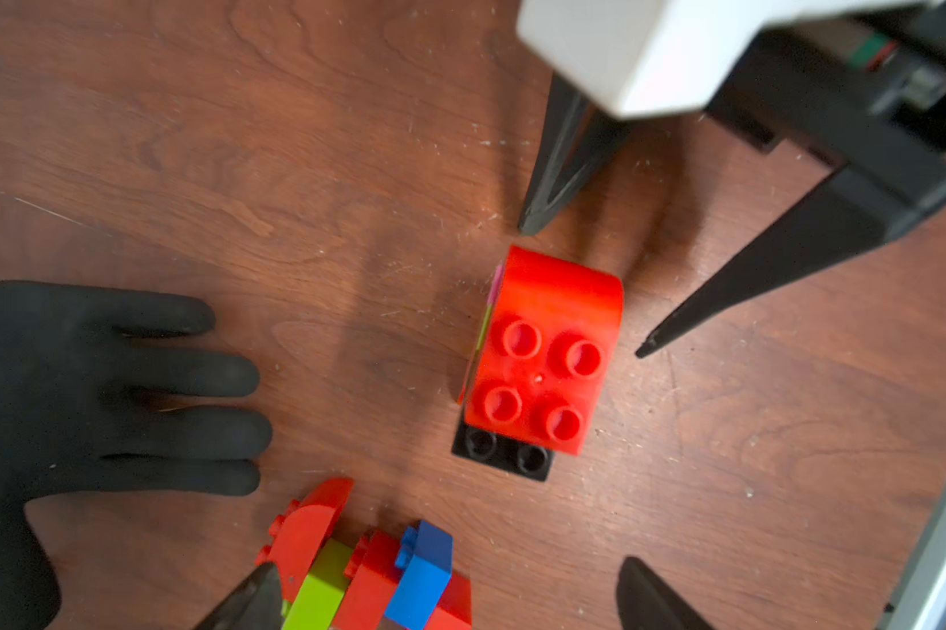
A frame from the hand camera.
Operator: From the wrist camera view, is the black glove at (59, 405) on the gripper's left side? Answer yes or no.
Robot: Yes
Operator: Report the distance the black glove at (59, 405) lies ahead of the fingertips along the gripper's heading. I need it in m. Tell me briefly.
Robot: 0.087 meters ahead.
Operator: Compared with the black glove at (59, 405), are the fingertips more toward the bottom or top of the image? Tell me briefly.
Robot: The fingertips are closer to the bottom edge than the black glove at (59, 405).
